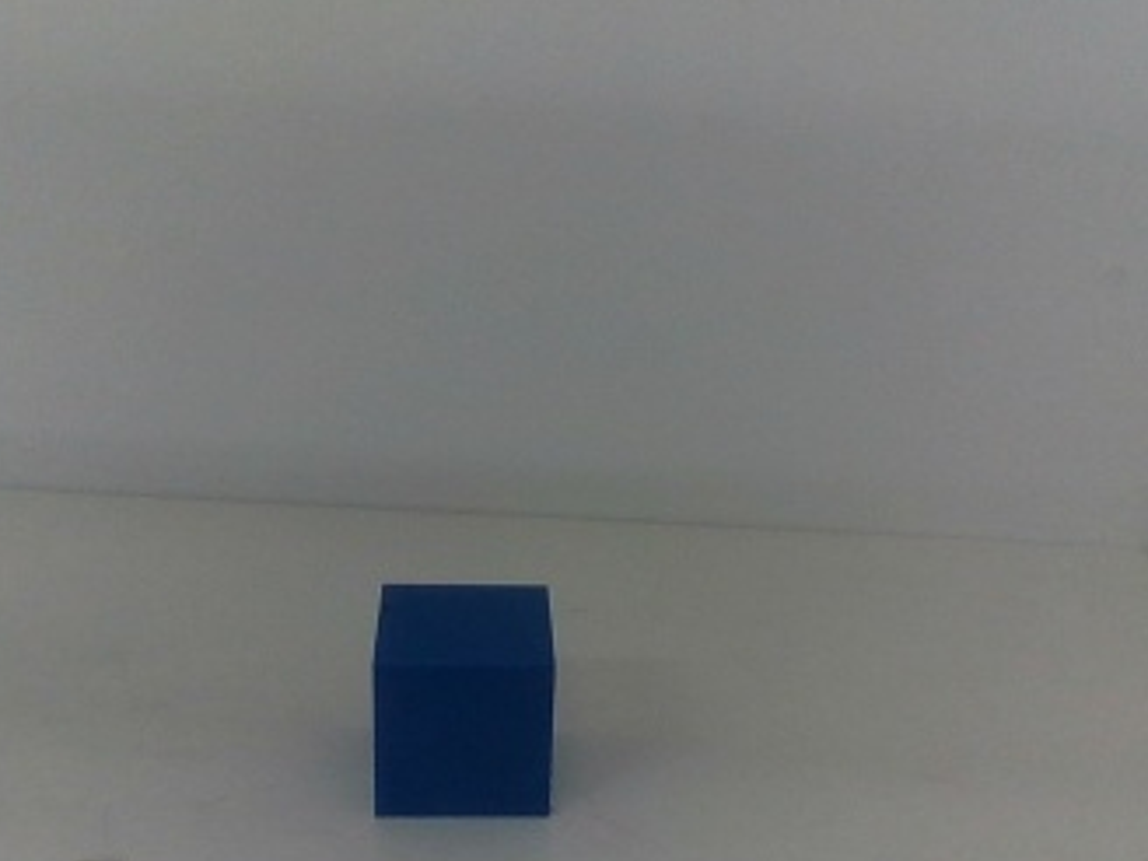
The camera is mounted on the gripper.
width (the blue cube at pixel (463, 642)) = 0.048 meters.
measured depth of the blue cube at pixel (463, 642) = 0.441 meters.
